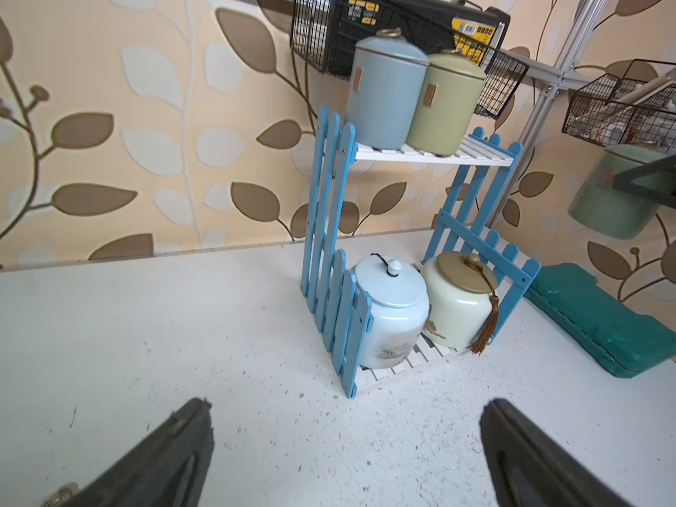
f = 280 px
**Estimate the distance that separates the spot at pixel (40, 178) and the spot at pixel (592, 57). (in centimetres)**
Estimated: 114.0 cm.

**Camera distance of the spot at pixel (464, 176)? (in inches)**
Depth: 20.1 in.

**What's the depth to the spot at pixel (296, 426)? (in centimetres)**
Somewhere near 33.9 cm.

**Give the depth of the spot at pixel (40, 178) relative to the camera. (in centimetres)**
I'd estimate 43.0 cm.

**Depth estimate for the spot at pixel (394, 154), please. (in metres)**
0.324 m, roughly.

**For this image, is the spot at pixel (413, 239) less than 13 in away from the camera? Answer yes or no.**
No.

